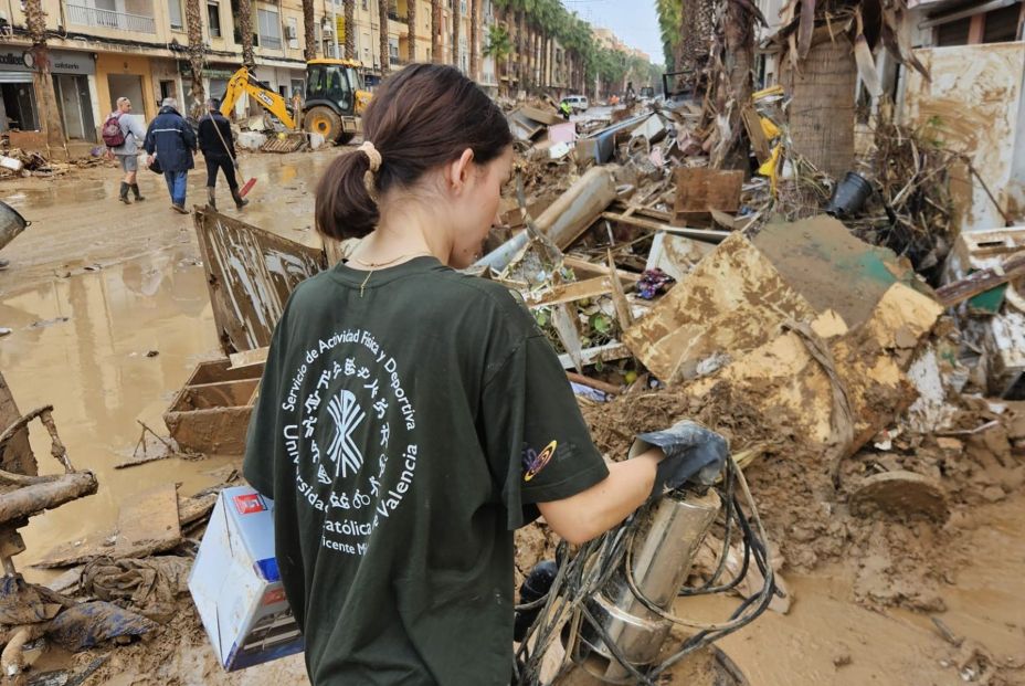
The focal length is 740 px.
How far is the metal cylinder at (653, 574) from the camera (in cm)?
139.1
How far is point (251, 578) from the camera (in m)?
1.534
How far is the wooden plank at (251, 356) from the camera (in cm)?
480.9
